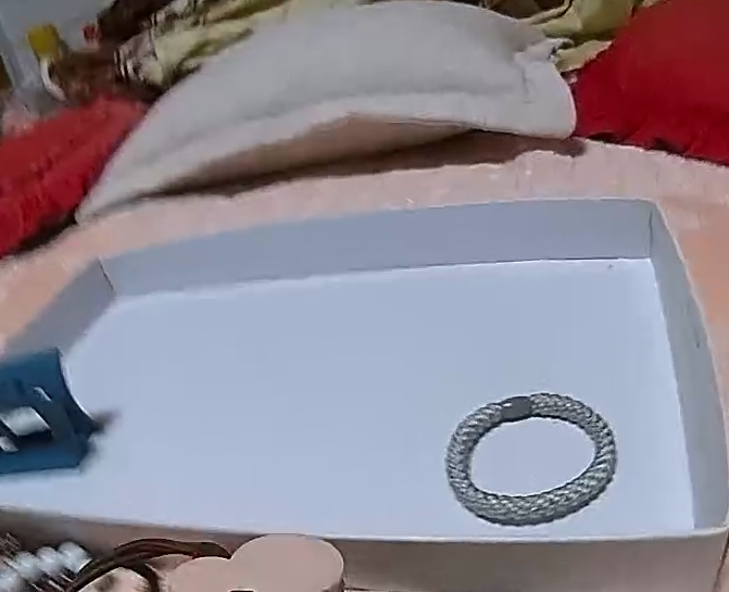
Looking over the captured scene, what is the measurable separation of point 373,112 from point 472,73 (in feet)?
0.251

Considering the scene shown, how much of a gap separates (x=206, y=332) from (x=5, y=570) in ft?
0.564

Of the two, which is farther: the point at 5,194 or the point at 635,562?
the point at 5,194

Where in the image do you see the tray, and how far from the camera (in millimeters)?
(705, 433), 191 millimeters

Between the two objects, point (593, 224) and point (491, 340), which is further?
point (593, 224)

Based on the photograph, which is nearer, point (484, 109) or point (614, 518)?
point (614, 518)

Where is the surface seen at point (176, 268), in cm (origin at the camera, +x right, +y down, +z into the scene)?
(-11.5, -1.9, 40.3)

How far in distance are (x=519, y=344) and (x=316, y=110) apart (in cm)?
28.6

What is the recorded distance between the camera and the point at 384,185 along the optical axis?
0.483m

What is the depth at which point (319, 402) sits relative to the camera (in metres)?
0.275

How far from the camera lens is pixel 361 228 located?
0.362 m

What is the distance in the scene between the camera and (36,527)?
8.53 inches

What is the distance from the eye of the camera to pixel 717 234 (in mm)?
333

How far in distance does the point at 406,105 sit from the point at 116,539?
1.187ft

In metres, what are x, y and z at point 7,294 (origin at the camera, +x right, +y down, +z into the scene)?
(-0.270, -0.011, 0.462)

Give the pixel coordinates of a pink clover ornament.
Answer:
[261, 580]

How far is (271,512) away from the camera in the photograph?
0.225 metres

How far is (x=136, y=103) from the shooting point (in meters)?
0.750

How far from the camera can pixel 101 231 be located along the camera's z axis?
1.750 ft
